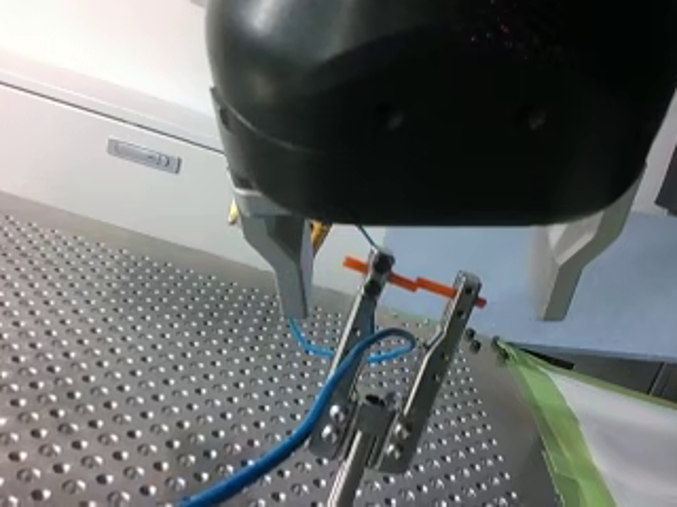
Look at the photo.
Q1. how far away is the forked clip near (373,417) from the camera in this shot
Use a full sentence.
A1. Measured from the camera, the forked clip near (373,417) is 18.2 cm away.

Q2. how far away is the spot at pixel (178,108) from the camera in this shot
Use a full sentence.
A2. Measured from the camera, the spot at pixel (178,108) is 112.0 cm away.

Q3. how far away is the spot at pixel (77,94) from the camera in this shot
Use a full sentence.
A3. Measured from the camera, the spot at pixel (77,94) is 105.9 cm away.

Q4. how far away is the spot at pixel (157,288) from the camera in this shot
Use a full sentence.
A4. Measured from the camera, the spot at pixel (157,288) is 52.9 cm away.

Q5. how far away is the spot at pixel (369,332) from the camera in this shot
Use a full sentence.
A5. Measured from the camera, the spot at pixel (369,332) is 17.5 cm away.

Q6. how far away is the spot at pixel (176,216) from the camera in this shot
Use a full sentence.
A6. Measured from the camera, the spot at pixel (176,216) is 111.3 cm away.

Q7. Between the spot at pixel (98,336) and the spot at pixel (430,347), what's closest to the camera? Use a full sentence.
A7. Weighing the spot at pixel (98,336) against the spot at pixel (430,347) for camera distance, the nearer is the spot at pixel (430,347).

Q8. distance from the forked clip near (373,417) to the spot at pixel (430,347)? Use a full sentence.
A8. From the forked clip near (373,417) to the spot at pixel (430,347) it is 2.7 cm.

